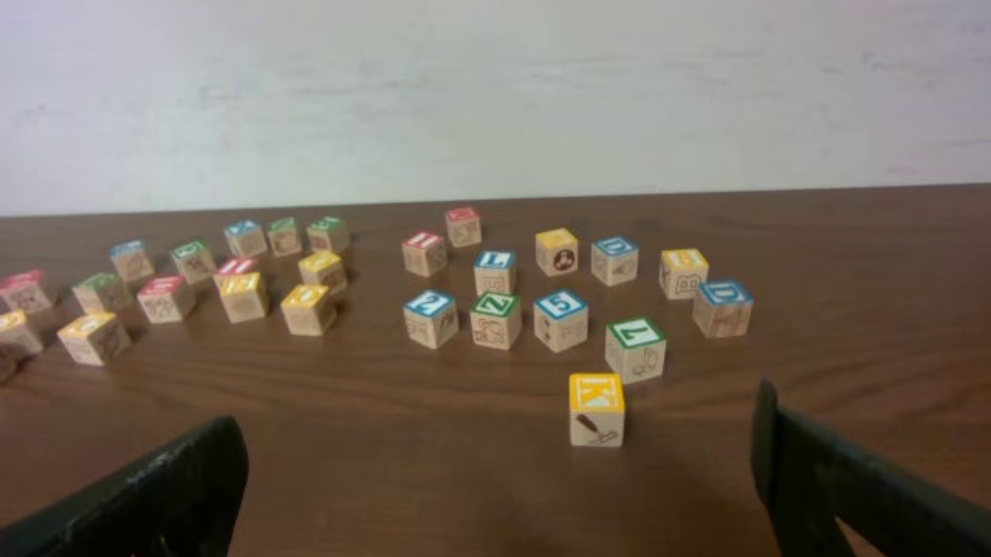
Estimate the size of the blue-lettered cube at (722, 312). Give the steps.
Real span ≈ 4.1 cm
Endpoints: (722, 280), (722, 336)
Apparent span = 336 − 280 = 56 px
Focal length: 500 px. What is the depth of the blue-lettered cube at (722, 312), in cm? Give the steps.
Distance from the camera = focal length × real span ÷ apparent span = 500 × 4.1 ÷ 56 = 36.6 cm
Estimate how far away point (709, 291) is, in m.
0.371
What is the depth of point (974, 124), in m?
0.535
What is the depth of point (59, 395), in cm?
37.4
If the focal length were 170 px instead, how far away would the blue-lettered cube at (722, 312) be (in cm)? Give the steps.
Distance from the camera = focal length × real span ÷ apparent span = 170 × 4.1 ÷ 56 = 12.4 cm
